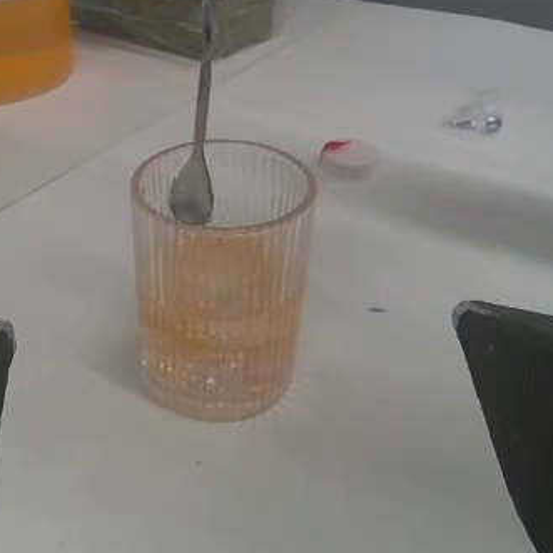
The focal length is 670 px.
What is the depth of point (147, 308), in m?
0.254
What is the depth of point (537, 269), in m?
0.343
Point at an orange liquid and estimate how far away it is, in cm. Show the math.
Pixel: (218, 321)
Edges: (142, 329), (296, 329)
Size in pixels = 296 - 142 = 154 px
Actual size: about 6.1 cm
Distance = focal length * actual size / size in pixels = 670 * 6.1 / 154 = 26.5 cm
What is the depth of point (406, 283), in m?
0.337
